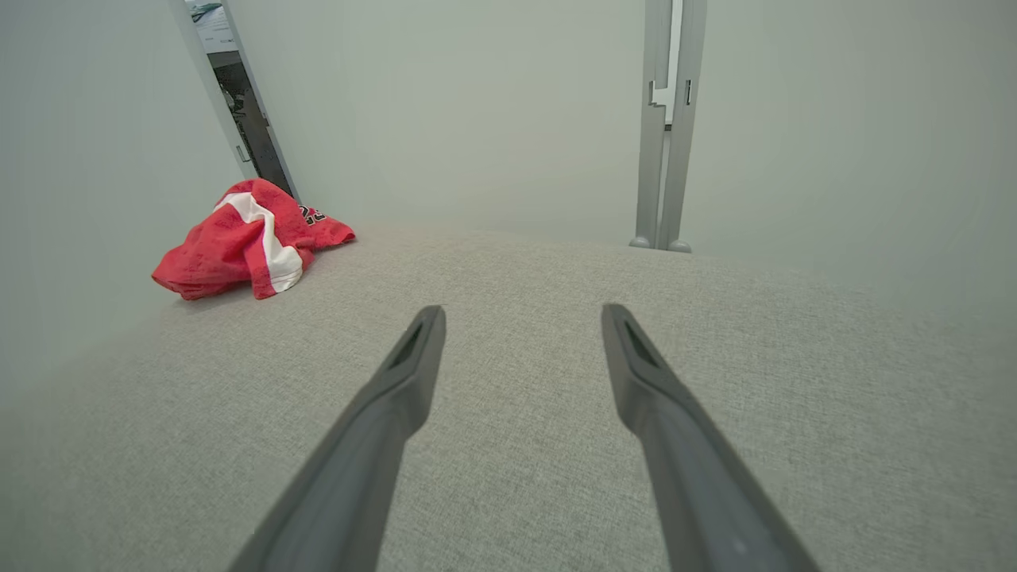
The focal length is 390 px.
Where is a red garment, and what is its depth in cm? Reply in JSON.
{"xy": [252, 243], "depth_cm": 42.9}
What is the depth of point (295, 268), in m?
0.433
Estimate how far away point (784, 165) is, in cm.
57.6
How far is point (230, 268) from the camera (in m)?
0.411
